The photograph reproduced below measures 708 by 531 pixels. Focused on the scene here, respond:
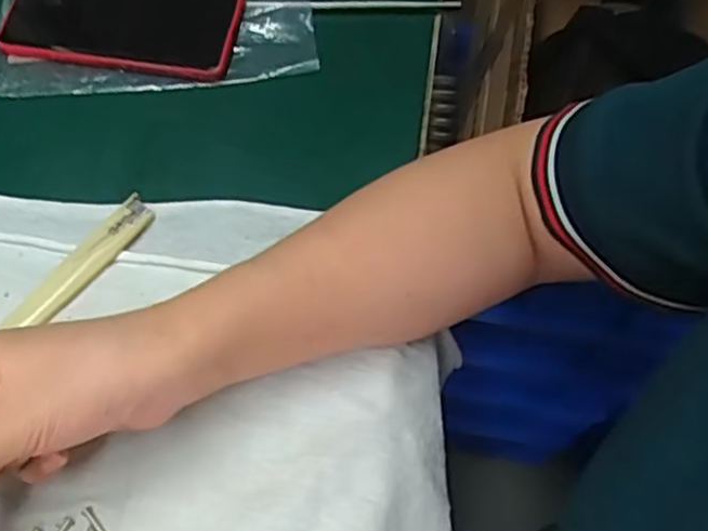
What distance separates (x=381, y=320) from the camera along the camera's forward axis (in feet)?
1.11

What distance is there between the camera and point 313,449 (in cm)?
34.0

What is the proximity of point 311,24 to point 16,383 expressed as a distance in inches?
12.68

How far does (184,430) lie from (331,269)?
10.8 centimetres

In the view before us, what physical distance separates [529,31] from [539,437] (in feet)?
1.91

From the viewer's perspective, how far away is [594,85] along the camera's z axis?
2.556ft

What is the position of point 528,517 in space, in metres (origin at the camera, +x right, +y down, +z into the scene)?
(0.218, 0.332, 1.065)

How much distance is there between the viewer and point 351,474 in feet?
1.11

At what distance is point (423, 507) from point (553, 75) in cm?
53.4

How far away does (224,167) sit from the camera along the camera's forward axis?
0.50m

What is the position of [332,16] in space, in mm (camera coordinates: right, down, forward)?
(-17, -174, 496)

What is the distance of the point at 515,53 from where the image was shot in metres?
0.56

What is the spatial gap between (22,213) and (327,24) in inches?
9.71

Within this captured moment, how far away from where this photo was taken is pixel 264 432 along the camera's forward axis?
1.131 ft

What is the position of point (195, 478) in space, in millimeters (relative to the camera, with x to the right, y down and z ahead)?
(-75, 98, 331)

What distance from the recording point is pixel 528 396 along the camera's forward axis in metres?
0.91

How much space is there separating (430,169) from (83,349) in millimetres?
184

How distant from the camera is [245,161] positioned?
1.663 ft
